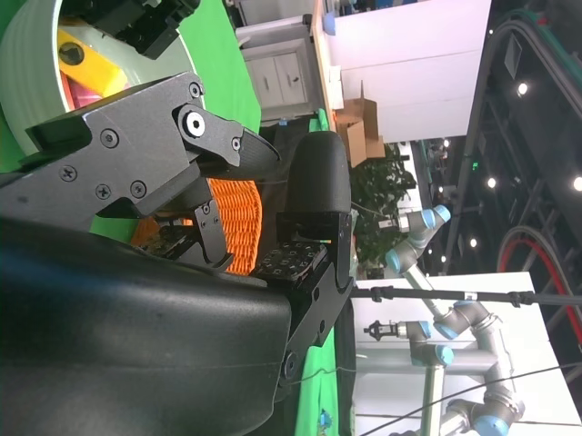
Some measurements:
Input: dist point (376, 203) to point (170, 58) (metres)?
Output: 4.359
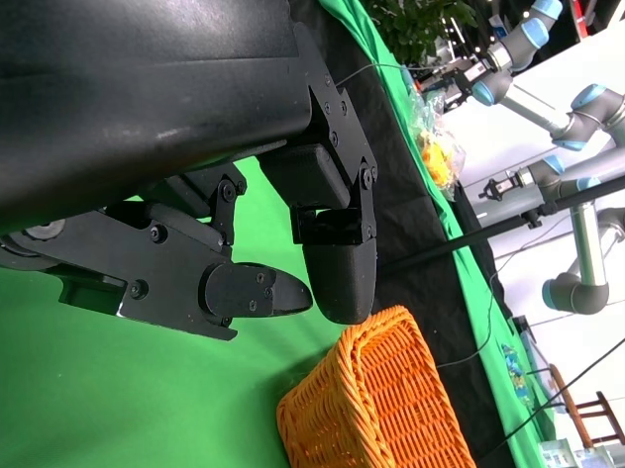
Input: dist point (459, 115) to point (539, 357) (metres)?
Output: 1.136
